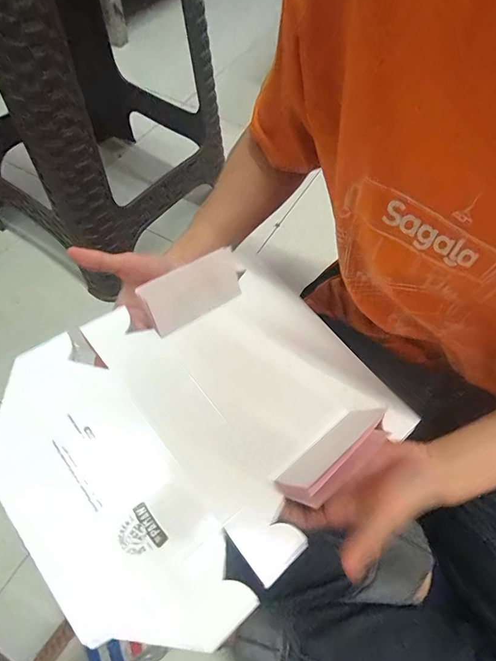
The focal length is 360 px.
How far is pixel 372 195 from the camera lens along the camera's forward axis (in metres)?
0.283

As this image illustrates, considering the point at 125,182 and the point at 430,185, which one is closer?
the point at 430,185

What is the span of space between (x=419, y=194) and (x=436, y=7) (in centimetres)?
9.6

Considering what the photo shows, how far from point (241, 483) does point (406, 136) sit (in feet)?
0.955

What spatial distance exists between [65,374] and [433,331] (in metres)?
0.340

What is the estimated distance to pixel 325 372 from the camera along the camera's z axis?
0.394m

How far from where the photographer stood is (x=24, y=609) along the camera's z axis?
388 millimetres

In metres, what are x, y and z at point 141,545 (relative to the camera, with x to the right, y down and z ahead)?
(-0.084, 0.171, 0.265)

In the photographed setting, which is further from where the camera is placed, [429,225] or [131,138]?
[131,138]

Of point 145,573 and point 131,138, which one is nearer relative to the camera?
point 145,573

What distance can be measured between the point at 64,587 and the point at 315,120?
1.281 ft

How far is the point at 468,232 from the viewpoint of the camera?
25.3cm

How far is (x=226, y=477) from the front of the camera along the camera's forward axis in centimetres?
31.2

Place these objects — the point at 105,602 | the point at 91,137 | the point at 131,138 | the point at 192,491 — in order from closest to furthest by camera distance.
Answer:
the point at 105,602 < the point at 192,491 < the point at 91,137 < the point at 131,138

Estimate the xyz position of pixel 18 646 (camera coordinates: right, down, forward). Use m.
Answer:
(-0.255, 0.352, 0.359)

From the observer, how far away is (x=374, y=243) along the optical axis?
30.7 cm

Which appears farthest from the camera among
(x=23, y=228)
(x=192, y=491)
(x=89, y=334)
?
(x=23, y=228)

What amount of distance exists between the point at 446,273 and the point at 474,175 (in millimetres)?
75

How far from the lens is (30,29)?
49.4cm

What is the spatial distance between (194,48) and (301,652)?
2.481ft

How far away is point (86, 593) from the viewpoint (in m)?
0.240

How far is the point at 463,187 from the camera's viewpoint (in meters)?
0.239

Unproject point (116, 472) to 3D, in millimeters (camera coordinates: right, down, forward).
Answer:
(-113, 122, 292)
